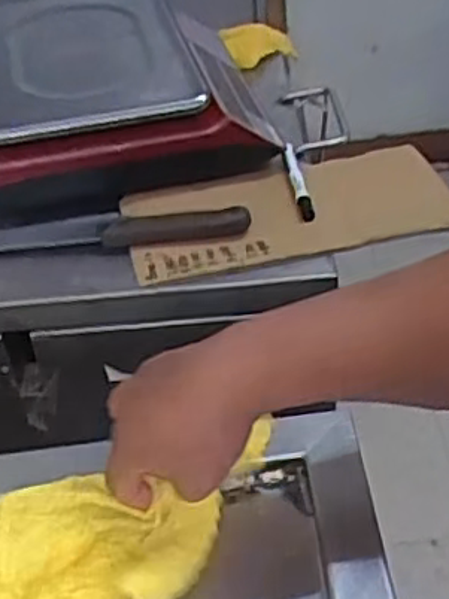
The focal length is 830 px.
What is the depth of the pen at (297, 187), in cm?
86.9
